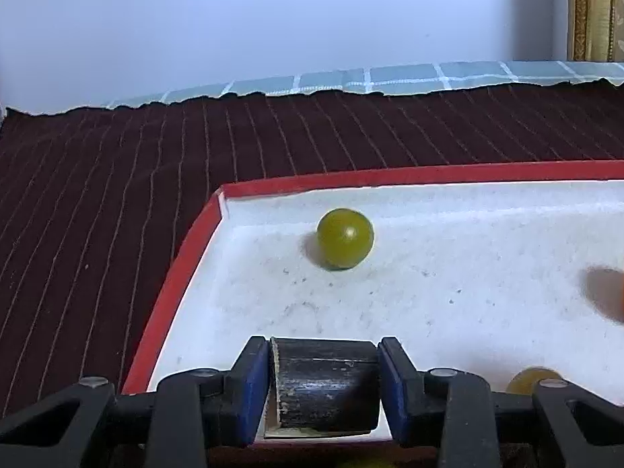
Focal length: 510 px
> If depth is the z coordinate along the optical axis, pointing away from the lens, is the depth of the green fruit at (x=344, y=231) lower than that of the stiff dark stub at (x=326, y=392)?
No
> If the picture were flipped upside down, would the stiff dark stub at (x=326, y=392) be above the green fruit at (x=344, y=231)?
Yes
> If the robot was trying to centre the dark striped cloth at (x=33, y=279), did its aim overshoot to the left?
No
